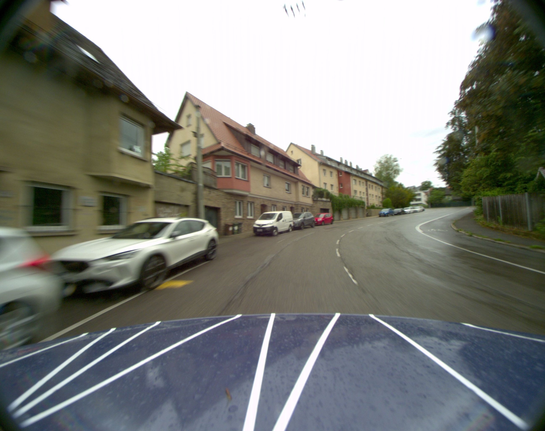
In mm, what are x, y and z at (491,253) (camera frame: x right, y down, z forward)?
(8325, 1382, 7305)

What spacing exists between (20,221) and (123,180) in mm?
2671

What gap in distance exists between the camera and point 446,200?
72494 mm

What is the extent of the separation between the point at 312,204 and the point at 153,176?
22.0 meters

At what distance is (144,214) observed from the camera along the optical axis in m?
8.14

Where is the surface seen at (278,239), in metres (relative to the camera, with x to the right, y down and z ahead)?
(0.31, 1.49, 13.22)

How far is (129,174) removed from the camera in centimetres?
710

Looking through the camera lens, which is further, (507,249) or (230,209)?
(230,209)

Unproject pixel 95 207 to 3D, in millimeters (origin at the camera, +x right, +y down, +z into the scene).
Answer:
(-5994, -337, 6462)

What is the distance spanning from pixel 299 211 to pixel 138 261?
21938mm

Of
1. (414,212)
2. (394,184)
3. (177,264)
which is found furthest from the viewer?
(394,184)

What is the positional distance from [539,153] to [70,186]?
1546cm

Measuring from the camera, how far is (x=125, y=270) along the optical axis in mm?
3510

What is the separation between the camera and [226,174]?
15323 millimetres

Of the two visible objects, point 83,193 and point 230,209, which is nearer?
point 83,193

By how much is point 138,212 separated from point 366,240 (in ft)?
38.5

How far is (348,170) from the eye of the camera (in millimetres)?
46397

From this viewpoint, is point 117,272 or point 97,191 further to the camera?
point 97,191

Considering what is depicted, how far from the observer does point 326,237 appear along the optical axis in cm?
1336

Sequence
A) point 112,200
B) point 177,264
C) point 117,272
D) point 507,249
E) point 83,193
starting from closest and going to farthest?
point 117,272
point 177,264
point 83,193
point 112,200
point 507,249

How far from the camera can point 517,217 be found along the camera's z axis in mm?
9613

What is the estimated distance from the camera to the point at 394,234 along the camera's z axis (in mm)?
13386

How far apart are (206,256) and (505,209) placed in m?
15.6
